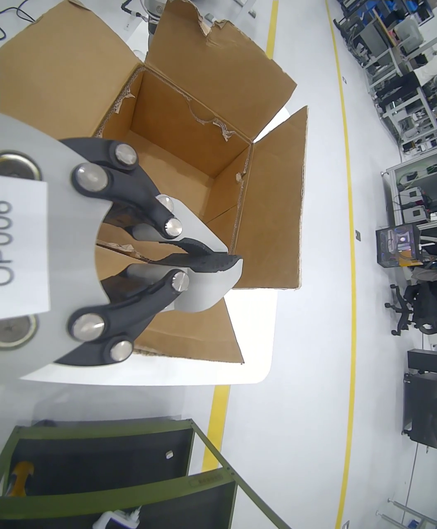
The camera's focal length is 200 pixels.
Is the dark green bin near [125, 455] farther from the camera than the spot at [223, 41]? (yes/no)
Yes.
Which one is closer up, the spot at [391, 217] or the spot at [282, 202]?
spot at [282, 202]
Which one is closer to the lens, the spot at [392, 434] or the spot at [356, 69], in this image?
spot at [392, 434]
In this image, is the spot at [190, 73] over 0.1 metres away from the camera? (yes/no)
Yes.
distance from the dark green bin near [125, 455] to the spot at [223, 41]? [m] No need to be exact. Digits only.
1.2
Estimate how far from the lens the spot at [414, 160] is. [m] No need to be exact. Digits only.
2.8
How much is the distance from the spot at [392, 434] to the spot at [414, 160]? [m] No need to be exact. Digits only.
3.8
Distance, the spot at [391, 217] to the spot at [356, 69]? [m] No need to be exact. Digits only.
2.9
